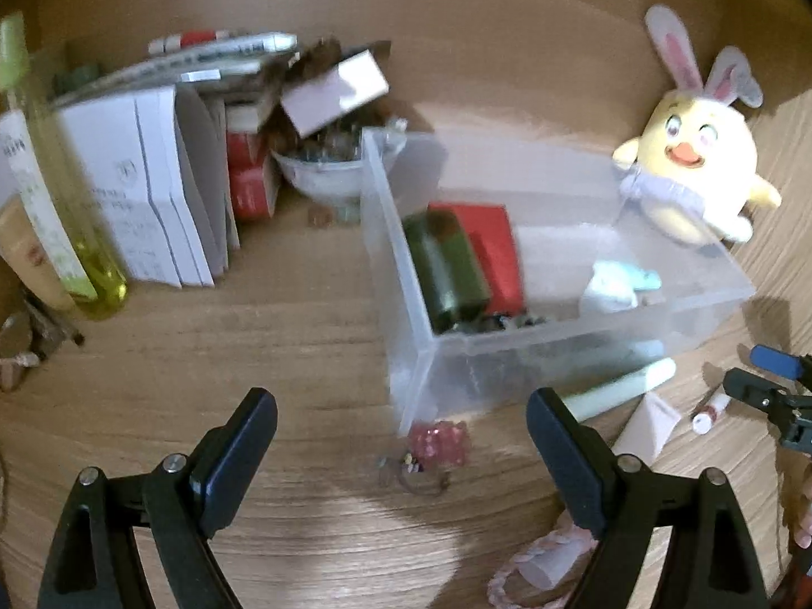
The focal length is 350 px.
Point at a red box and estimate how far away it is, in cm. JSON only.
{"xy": [495, 251], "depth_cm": 21.3}
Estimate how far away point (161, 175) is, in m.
0.137
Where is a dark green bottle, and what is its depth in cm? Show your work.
Pixel: (448, 273)
Endpoints: (431, 208), (465, 325)
Apparent size = sqrt((465 - 431)**2 + (325 - 208)**2) = 122 px
Physical size ~ 6.0 cm
Depth = focal length * physical size / apparent size = 350 * 6.0 / 122 = 17.2 cm
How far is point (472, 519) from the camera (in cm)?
13.0
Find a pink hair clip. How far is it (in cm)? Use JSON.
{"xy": [437, 441], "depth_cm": 15.2}
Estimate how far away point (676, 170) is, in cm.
25.0
